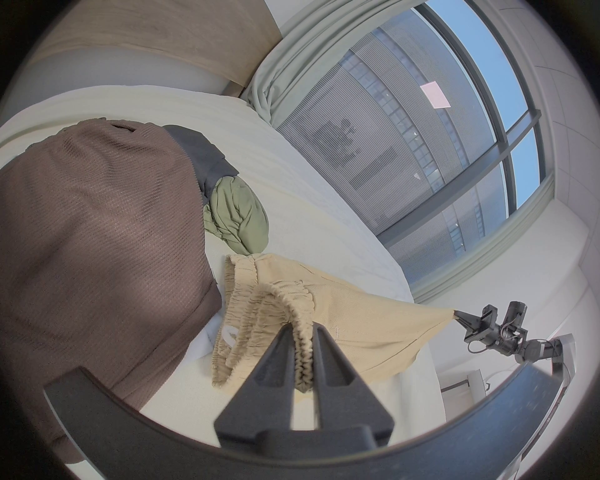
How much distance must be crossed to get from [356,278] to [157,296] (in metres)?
0.468

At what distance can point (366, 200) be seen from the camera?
1290mm

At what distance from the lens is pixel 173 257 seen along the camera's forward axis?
0.118m

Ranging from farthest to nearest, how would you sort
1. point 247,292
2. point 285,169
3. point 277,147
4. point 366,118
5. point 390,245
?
1. point 390,245
2. point 366,118
3. point 277,147
4. point 285,169
5. point 247,292

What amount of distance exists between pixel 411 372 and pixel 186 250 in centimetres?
68.9

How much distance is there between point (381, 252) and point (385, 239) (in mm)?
392

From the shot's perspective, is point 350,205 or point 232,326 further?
point 350,205

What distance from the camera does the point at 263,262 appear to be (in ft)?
0.635

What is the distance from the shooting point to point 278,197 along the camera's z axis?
1.289 ft

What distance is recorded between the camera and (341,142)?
102.2 cm

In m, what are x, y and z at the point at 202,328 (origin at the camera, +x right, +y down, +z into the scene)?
(-0.083, 0.074, 0.115)

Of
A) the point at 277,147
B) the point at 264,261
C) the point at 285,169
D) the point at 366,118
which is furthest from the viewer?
the point at 366,118

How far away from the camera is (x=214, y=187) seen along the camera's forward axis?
198 mm

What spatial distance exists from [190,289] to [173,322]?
1.24 inches

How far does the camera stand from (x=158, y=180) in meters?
0.124

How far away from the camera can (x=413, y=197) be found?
4.006 feet

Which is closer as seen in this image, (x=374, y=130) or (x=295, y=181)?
(x=295, y=181)

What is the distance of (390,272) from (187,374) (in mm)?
1044

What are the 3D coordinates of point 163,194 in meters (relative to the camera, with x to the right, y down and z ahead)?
(-0.135, -0.047, 0.128)

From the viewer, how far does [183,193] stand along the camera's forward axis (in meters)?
0.149

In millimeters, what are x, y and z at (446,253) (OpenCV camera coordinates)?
(1601, 131, 1387)

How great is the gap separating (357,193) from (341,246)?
916 millimetres
